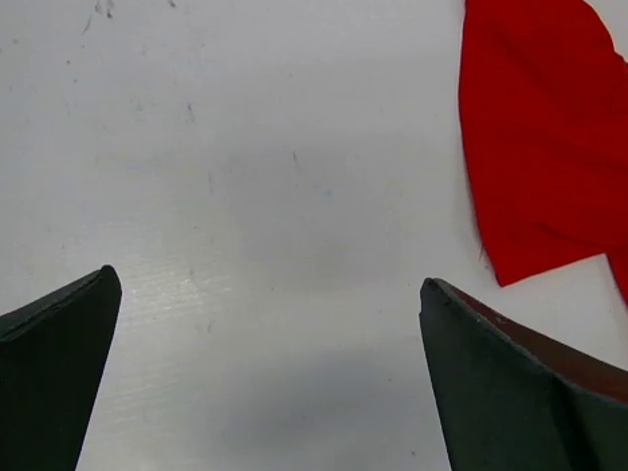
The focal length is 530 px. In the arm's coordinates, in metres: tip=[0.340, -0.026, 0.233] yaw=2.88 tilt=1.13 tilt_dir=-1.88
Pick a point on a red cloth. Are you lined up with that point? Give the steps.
Red cloth: at (593, 154)
Going straight down, the gripper lands at: (247, 327)
Offset right in the image ≈ 0.266 m
Offset up in the image ≈ 0.139 m
Image right, in the arm's axes = (cos(yaw), sin(yaw)) = (cos(2.88), sin(2.88)) = (-0.966, 0.259)
Image up, in the arm's axes = (-sin(yaw), cos(yaw)) = (-0.259, -0.966)
Move = offset right * image right + offset up * image up = 0.266 * (-0.966, 0.259) + 0.139 * (-0.259, -0.966) = (-0.293, -0.065) m
Goal = tip + move = (0.340, -0.026) + (-0.293, -0.065) = (0.047, -0.091) m
Length of the move = sqrt((-0.293)^2 + (-0.065)^2) = 0.300 m
Lined up (within 0.02 m)? 0.300 >= 0.02, so no
